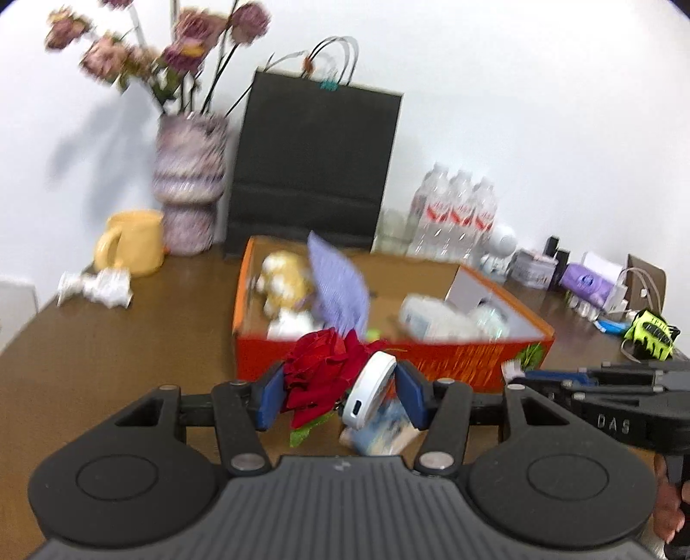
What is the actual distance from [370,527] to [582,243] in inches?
43.69

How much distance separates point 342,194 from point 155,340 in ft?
1.22

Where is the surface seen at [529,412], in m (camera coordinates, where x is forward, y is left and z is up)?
(0.083, -0.058, -0.039)

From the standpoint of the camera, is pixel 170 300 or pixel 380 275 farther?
pixel 380 275

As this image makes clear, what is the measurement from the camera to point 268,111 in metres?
0.45

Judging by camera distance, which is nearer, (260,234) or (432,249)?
(260,234)

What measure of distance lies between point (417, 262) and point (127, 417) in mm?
450

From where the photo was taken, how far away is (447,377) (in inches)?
11.00

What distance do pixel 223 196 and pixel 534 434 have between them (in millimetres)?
612

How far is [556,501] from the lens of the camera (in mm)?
40

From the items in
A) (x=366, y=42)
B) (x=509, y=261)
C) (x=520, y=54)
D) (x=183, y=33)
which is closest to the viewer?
(x=183, y=33)

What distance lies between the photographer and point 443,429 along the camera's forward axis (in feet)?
0.24

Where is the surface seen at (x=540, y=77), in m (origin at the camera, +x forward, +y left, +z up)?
(0.582, -0.508, 0.546)

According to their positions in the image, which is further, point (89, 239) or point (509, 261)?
point (509, 261)

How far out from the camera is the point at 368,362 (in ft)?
0.45

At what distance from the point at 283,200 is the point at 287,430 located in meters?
0.38

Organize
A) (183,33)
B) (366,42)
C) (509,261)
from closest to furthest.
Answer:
1. (183,33)
2. (366,42)
3. (509,261)

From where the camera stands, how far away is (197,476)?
0.167 ft

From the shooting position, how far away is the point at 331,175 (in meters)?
0.51

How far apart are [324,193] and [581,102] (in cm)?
81.8

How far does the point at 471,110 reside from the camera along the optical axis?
60.4 centimetres

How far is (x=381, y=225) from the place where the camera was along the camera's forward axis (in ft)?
2.12

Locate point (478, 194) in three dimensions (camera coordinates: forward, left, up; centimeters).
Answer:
(66.5, -30.5, 21.5)
